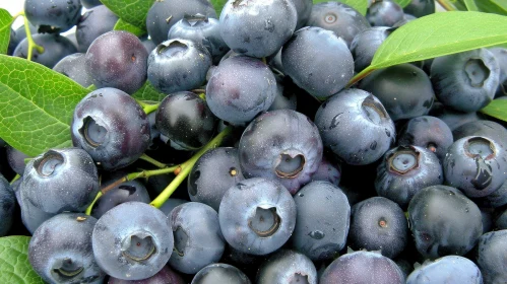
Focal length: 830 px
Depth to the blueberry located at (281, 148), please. It's roughly 160mm from the lens.
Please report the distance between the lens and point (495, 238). Depth: 162mm.
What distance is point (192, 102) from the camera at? Its depth is about 168mm.
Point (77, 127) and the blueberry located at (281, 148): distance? My estimate is 41mm.
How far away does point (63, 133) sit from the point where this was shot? That's 182mm.
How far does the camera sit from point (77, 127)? That's 166mm.
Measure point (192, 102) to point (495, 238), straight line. My estimate is 66mm.
